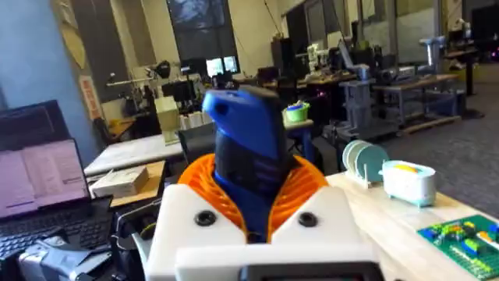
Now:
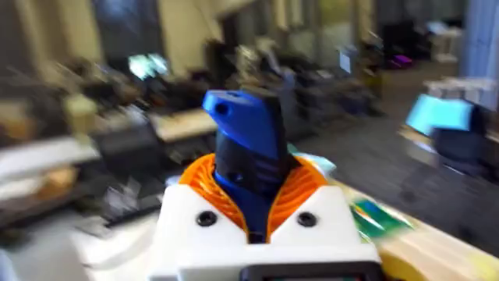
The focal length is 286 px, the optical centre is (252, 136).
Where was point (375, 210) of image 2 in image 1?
[491, 229]
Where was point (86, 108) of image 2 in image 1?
[170, 106]
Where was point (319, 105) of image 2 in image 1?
[398, 104]
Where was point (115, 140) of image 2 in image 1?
[195, 137]
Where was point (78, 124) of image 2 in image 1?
[163, 121]
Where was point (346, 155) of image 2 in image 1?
[434, 162]
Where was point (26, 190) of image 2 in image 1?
[125, 179]
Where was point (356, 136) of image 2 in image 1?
[446, 141]
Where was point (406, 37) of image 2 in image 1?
out of view
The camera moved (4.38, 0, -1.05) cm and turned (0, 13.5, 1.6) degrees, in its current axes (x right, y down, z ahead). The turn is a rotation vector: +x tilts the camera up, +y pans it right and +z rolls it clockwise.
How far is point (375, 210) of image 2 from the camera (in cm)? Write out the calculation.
Match in image 1: (491, 229)
Lens distortion: small
With the camera's turn undone = (491, 229) rotated by (0, -13.5, -1.6) degrees = (396, 211)
Parallax in x = 396 - 375 = 21 px
Pixels from centre = 396 - 252 = 144 px
Depth = (focal length * move right - pixels from centre * move ahead) / parallax = (286 * 4.38 - 144 * (-1.05)) / 21 = (1252.68 - (-151.2)) / 21 = 1403.88 / 21 = 66.9 cm
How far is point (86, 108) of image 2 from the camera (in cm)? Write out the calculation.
Match in image 1: (170, 106)
Lens distortion: small
With the camera's turn undone = (170, 106) rotated by (0, -13.5, -1.6) degrees = (89, 106)
Parallax in x = 89 - 86 = 3 px, too small to triangulate
Depth by eye: about 206.6 cm
